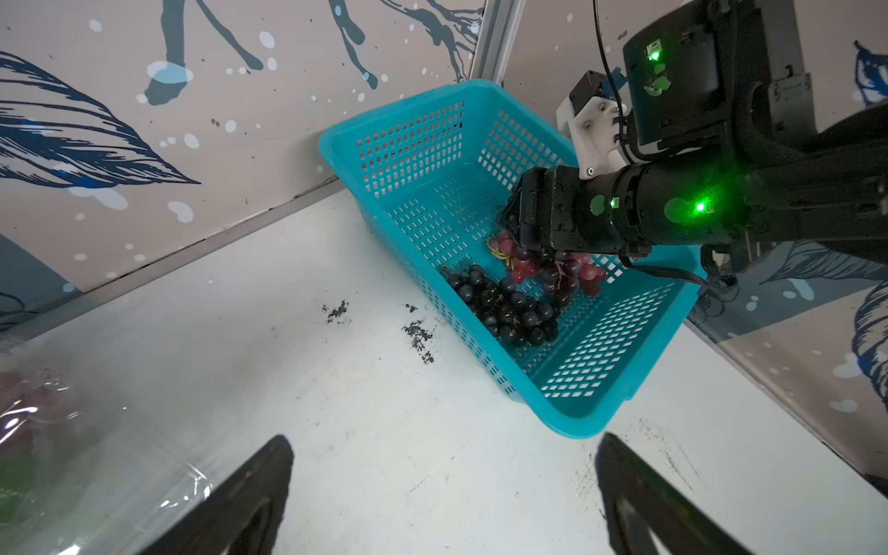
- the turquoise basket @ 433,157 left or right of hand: Left
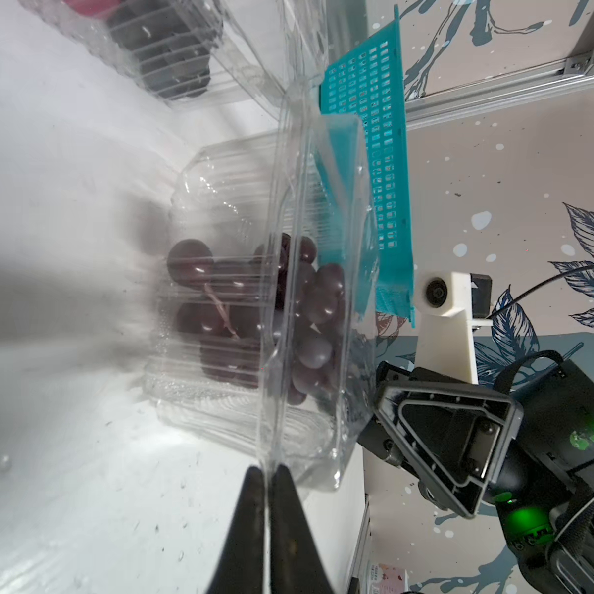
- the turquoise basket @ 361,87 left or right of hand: Right
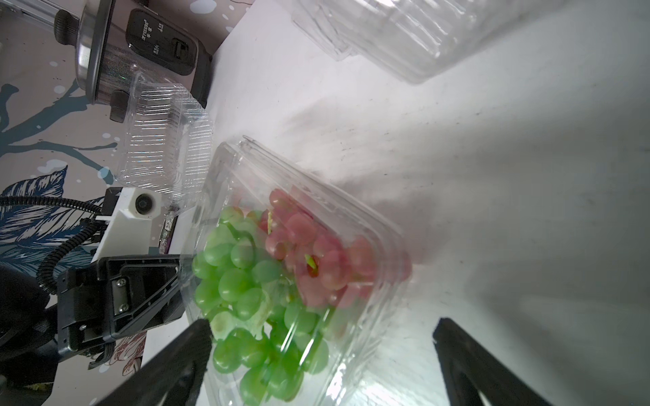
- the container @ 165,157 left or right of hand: Left
